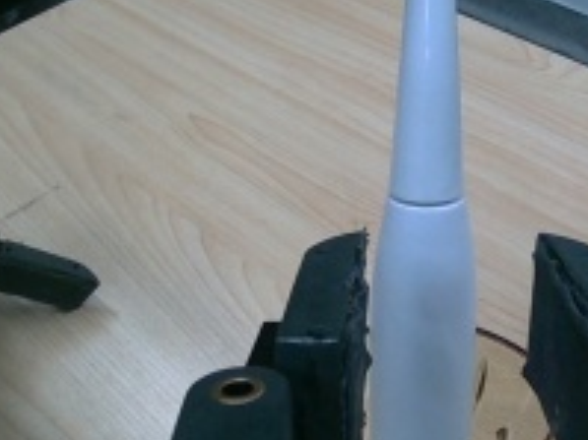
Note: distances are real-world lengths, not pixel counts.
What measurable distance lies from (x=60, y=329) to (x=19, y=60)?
0.706 feet

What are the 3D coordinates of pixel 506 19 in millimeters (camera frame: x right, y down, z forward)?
(481, -455, 1410)

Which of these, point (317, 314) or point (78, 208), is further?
point (78, 208)

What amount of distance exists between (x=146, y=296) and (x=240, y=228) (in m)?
0.054

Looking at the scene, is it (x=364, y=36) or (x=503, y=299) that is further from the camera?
(x=364, y=36)

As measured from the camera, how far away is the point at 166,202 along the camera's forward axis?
335mm

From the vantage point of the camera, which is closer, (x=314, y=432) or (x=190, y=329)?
(x=314, y=432)

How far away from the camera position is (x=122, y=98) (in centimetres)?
39.8

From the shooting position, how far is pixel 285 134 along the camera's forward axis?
360mm

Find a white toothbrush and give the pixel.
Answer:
(421, 290)

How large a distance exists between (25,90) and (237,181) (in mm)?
159

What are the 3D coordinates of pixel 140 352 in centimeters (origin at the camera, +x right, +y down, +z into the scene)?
(-6.3, 5.6, 27.9)

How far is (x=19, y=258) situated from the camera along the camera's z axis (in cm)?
27.3

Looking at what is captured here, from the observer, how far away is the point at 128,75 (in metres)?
0.412

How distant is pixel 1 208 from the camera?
34.7cm

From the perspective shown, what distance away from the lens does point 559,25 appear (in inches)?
53.78

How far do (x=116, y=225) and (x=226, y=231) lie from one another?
0.054 metres

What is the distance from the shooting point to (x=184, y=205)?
0.333 m
